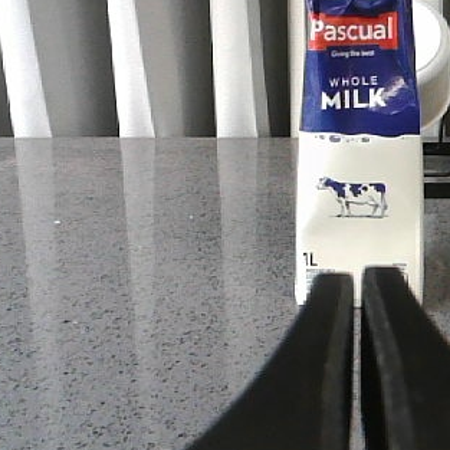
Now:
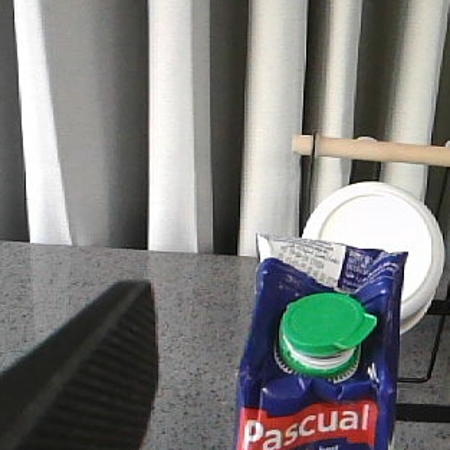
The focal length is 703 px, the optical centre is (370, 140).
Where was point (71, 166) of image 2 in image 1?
[151, 64]
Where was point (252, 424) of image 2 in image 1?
[316, 22]
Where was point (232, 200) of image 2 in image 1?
[282, 91]
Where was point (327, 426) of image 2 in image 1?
[365, 35]
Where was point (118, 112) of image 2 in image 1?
[186, 21]
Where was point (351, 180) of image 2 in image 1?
hidden
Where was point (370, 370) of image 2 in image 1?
out of view
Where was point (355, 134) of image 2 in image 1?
hidden
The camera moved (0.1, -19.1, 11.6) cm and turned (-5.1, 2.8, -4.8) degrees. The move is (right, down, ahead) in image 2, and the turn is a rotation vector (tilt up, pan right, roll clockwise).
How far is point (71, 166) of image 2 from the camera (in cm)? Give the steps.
Same point in image 1: (151, 64)
Lens distortion: small
Without the rotation = (151, 64) rotated by (5.1, -2.8, 4.8) degrees = (119, -22)
Parallax in y = -22 − 166 = -188 px
Pixels from centre = -22 − 140 = -162 px
Depth = (focal length × move down − pixels from centre × move ahead) ÷ parallax = (703 × (-19.1) − (-162) × 11.6) ÷ (-188) = (-13427.3 − (-1879.2)) ÷ (-188) = -11548.1 ÷ (-188) = 61.4 cm
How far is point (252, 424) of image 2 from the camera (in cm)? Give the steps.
Same point in image 1: (316, 22)
Lens distortion: small
Without the rotation = (316, 22) rotated by (5.1, -2.8, 4.8) degrees = (293, -50)
Parallax in y = -50 − 424 = -474 px
Pixels from centre = -50 − 140 = -190 px
Depth = (focal length × move down − pixels from centre × move ahead) ÷ parallax = (703 × (-19.1) − (-190) × 11.6) ÷ (-474) = (-13427.3 − (-2204)) ÷ (-474) = -11223.3 ÷ (-474) = 23.7 cm
